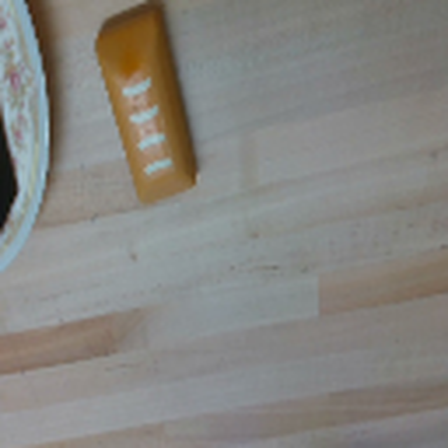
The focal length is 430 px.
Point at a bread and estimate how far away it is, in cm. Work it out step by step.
Position in the image: (145, 103)
Edges: (113, 111), (181, 95)
Size in the image = sqrt((181 - 113)**2 + (111 - 95)**2) = 70 px
Physical size ~ 5.0 cm
Depth = focal length * physical size / size in the image = 430 * 5.0 / 70 = 30.7 cm
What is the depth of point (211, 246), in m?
0.38
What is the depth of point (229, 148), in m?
0.35
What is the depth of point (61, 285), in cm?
39.3
